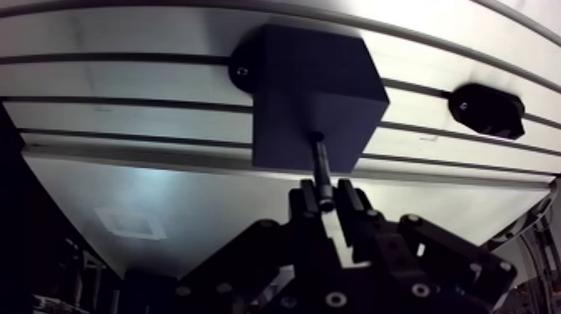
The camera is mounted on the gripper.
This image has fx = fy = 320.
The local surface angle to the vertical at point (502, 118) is 27 degrees.
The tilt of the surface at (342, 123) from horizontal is 0 degrees.
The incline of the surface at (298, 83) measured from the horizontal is 85 degrees.
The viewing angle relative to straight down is 50 degrees.
